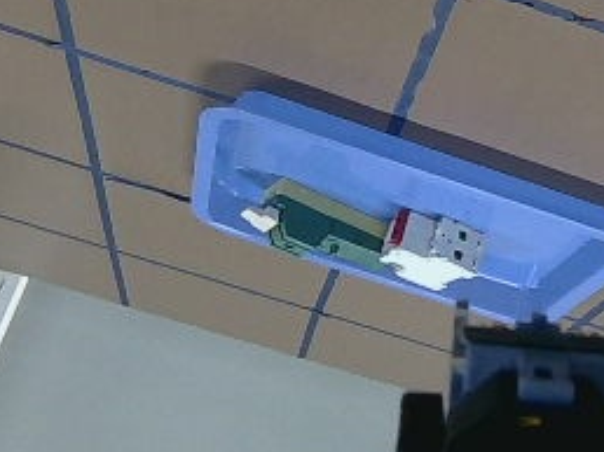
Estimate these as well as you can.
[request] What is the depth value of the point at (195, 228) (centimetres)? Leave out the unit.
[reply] 110.6
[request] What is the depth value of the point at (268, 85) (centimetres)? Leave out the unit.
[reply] 76.5
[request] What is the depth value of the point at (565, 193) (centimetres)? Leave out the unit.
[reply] 77.9
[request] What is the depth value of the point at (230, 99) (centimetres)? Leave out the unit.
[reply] 80.6
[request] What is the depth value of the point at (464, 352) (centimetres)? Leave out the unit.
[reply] 18.4
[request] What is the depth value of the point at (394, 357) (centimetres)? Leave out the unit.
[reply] 135.0
